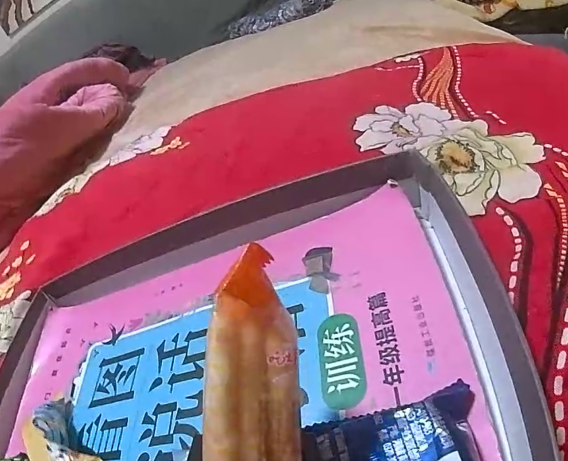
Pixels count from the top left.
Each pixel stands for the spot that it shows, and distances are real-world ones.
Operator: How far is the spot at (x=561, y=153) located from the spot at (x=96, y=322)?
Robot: about 0.340 m
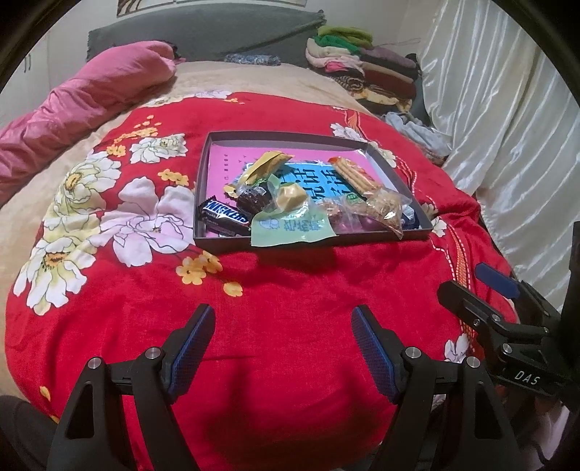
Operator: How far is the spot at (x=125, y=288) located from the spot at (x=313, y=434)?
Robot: about 0.207 m
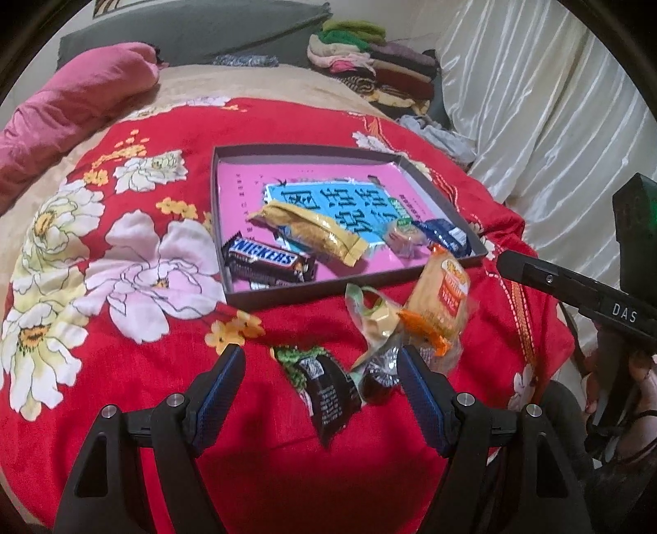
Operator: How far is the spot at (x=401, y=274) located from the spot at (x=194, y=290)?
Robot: about 0.174 m
